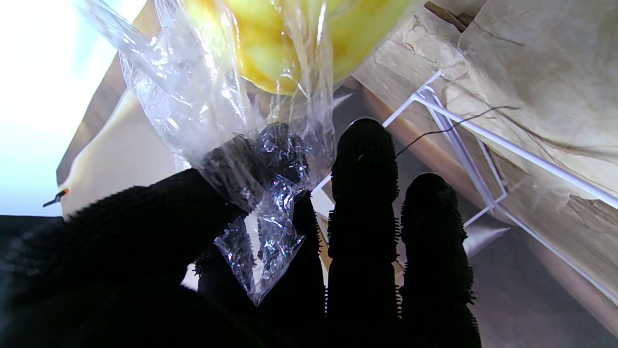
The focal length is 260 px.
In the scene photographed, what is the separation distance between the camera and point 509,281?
41.6 centimetres

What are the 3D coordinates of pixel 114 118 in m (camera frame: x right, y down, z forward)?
(-0.679, -0.234, 0.949)

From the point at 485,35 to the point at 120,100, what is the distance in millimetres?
1123

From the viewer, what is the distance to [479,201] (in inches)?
17.57

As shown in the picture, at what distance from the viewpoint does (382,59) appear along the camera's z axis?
0.316 meters

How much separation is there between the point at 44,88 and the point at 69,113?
0.113 m

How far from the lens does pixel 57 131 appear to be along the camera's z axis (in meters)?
1.063

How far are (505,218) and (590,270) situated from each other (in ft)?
0.409

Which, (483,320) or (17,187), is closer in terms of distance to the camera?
(483,320)

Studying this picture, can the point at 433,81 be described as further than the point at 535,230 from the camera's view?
No

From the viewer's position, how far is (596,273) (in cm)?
31.2

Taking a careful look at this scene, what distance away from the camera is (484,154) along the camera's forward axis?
295mm

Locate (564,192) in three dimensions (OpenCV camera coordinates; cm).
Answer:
(17.0, 0.6, 16.8)

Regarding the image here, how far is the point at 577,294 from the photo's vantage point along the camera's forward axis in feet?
1.241

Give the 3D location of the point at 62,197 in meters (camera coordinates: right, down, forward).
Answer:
(-0.960, 0.060, 1.042)

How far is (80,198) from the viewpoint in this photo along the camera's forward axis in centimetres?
97.6

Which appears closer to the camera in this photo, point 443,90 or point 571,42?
point 571,42

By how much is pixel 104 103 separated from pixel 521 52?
1.230 metres

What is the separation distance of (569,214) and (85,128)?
4.497 ft

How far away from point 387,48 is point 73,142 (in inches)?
50.22

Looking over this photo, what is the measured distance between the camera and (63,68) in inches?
38.35

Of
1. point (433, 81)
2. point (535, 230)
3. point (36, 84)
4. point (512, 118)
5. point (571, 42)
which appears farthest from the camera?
point (36, 84)

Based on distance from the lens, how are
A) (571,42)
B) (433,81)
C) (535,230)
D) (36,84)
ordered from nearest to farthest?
(571,42) → (433,81) → (535,230) → (36,84)
